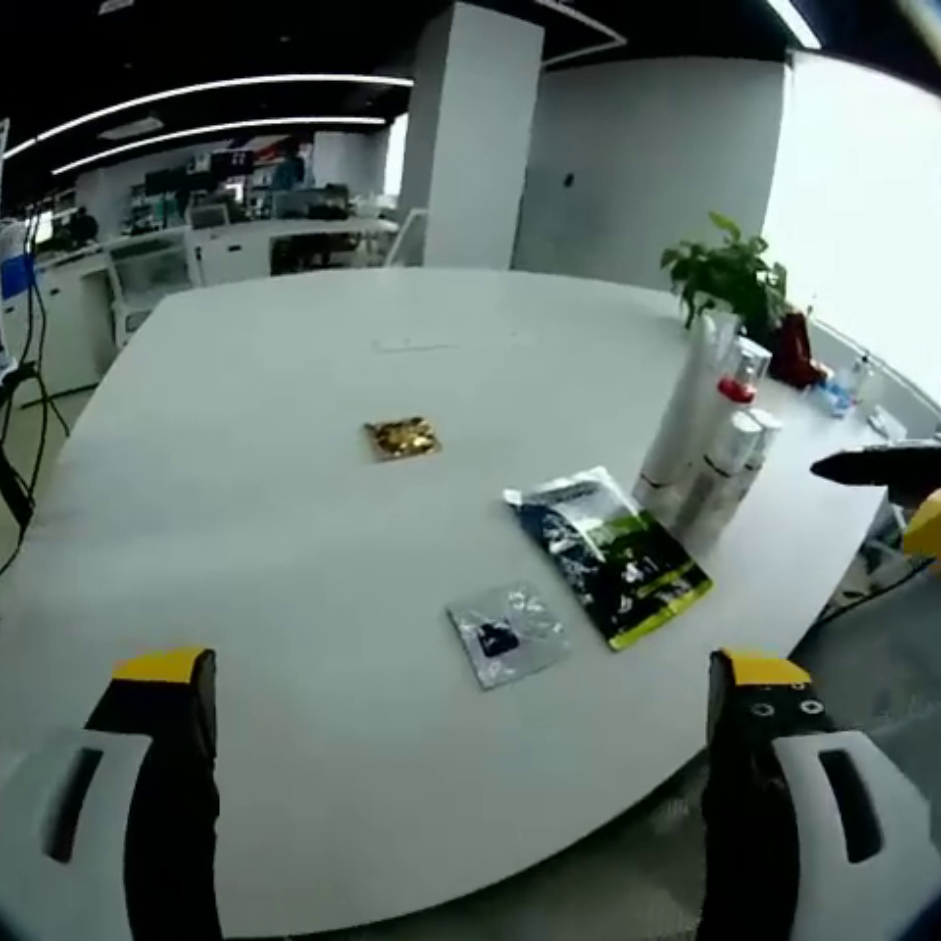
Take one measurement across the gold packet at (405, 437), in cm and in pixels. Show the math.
Actual span ≈ 6.2 cm
Edge pixels: (371, 443), (433, 433)
Span in pixels = √((433 − 371)² + (443 − 433)²) = 63 px
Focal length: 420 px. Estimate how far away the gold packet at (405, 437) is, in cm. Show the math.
Depth = focal length × actual span ÷ span in pixels = 420 × 6.2 ÷ 63 = 41.3 cm
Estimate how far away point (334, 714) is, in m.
0.190
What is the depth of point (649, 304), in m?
1.160
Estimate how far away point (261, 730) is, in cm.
17.4
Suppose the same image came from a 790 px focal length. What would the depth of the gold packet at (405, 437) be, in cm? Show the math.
Depth = focal length × actual span ÷ span in pixels = 790 × 6.2 ÷ 63 = 77.7 cm
